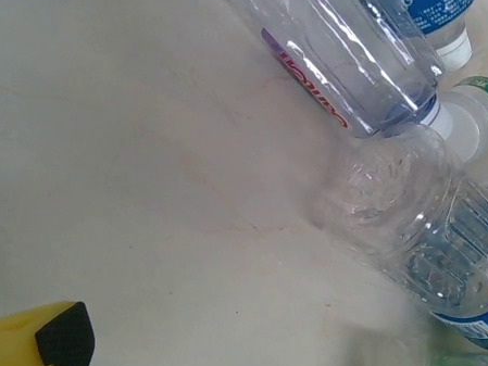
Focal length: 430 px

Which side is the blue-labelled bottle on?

right

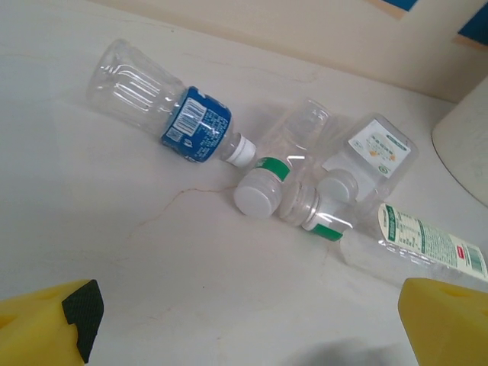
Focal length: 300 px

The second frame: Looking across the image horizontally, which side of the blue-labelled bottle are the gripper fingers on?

right

